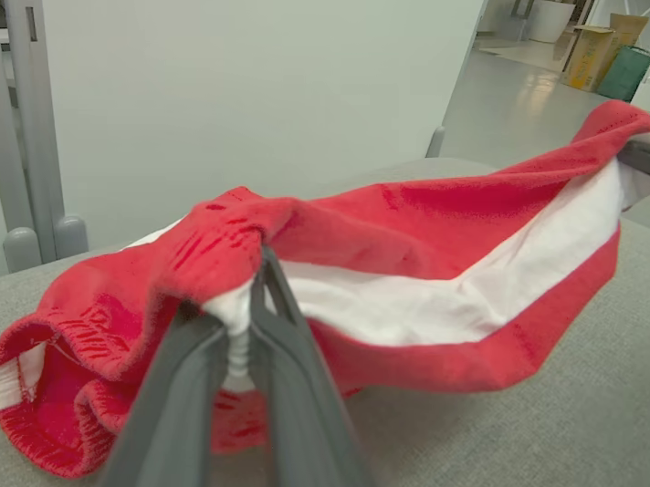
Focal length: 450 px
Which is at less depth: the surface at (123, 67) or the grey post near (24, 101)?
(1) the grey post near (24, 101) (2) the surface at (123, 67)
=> (1)
